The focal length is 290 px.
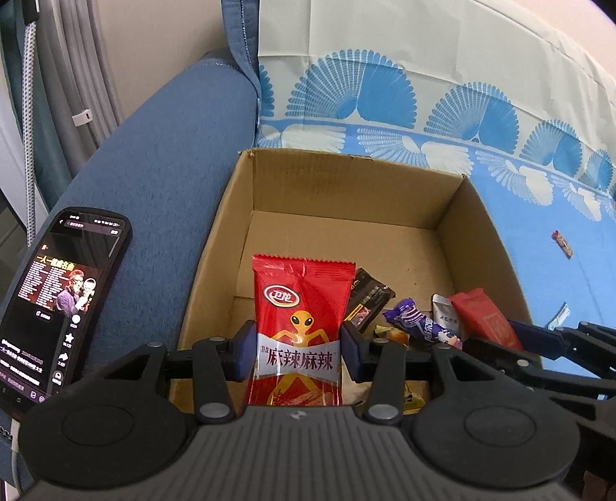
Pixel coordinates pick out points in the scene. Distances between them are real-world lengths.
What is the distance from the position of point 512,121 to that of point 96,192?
810mm

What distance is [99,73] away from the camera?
20.81 inches

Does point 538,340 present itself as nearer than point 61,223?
Yes

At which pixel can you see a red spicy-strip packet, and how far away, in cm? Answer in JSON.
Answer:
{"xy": [298, 328], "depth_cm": 15.6}

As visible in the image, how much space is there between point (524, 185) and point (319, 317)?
69.0 cm

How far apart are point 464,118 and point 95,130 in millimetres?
849

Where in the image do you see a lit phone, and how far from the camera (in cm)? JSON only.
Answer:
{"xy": [65, 301], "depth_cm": 13.6}

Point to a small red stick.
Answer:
(562, 242)

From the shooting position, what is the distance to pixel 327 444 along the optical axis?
0.049m

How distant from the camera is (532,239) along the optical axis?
43.0 centimetres

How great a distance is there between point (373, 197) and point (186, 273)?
250 mm

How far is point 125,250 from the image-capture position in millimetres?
180

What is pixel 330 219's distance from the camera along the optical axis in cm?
38.6

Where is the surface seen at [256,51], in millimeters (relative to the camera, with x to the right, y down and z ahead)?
(-85, -393, 438)

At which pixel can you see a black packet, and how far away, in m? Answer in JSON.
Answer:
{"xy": [369, 304], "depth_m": 0.294}

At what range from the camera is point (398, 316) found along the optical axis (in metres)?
0.296

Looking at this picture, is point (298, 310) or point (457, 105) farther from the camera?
point (457, 105)

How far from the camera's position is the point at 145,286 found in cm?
17.8

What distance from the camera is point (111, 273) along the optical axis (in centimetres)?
16.2

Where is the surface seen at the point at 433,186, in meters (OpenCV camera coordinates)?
(0.168, -0.090, 0.329)

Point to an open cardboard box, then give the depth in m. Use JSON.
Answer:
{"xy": [346, 185], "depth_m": 0.345}

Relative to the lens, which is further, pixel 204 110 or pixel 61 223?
pixel 204 110
